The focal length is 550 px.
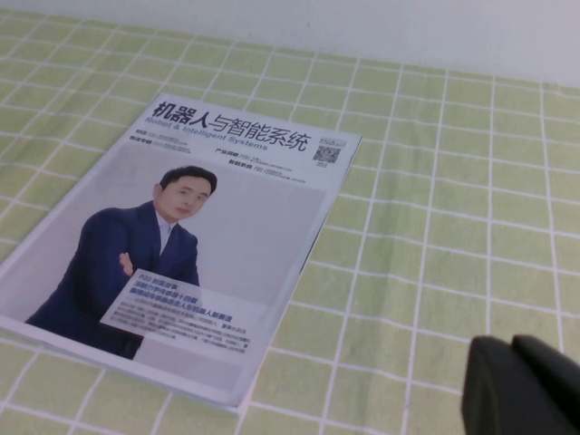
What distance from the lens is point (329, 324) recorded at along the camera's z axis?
0.392 metres

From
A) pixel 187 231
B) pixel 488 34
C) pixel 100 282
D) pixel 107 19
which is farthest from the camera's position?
pixel 107 19

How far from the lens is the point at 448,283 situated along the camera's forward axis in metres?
0.417

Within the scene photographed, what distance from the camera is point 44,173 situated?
0.491 meters

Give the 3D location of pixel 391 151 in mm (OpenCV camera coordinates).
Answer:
(98, -73, 519)

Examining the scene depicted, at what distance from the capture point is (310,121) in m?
0.547

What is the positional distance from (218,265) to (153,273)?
0.049 meters

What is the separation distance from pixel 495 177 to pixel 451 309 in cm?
15.7

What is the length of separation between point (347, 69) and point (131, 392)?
413mm

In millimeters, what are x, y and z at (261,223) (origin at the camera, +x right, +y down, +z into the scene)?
(-22, -5, 454)

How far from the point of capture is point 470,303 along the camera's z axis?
1.332 feet

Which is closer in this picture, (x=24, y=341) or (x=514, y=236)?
(x=24, y=341)

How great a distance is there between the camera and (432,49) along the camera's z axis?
599 millimetres

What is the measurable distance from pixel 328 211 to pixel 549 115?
0.266m

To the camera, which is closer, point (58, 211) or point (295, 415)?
point (295, 415)

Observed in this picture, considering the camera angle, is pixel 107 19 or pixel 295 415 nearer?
pixel 295 415

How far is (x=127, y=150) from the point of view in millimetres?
512

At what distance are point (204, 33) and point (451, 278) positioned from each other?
421mm

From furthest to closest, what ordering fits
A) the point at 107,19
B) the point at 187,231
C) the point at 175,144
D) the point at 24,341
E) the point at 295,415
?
the point at 107,19 > the point at 175,144 > the point at 187,231 > the point at 24,341 > the point at 295,415

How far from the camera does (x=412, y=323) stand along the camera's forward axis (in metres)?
0.394

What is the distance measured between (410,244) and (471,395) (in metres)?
0.335

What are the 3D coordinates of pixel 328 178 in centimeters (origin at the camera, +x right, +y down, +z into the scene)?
(3.6, -4.5, 49.2)

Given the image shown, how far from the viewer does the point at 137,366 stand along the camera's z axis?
0.367 m
